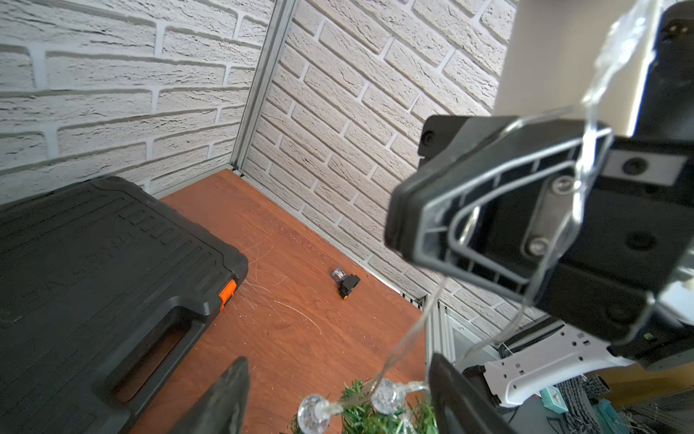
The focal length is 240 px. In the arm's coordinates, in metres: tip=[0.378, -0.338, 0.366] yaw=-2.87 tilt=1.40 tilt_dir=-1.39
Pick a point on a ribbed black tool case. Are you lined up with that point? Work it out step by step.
Ribbed black tool case: pixel (112, 272)
Spot straight below the gripper: below the picture
Error right in the picture ≈ -0.199 m
Error up in the picture ≈ 0.171 m
Picture right, in the arm's axes = (cos(yaw), sin(yaw)) = (cos(-2.87), sin(-2.87)) = (-0.963, -0.268)
Picture up, in the arm's axes = (-sin(yaw), cos(yaw)) = (0.268, -0.963)
Move = error right × picture right + error up × picture up = -0.199 × (-0.963, -0.268) + 0.171 × (0.268, -0.963) = (0.237, -0.111) m
Target = tip + move = (0.378, -0.338) + (0.237, -0.111) = (0.615, -0.449) m
Length of the move = √(0.237² + (-0.111)²) = 0.262 m
Lined up (within 0.02 m)? 0.262 ≥ 0.02, so no
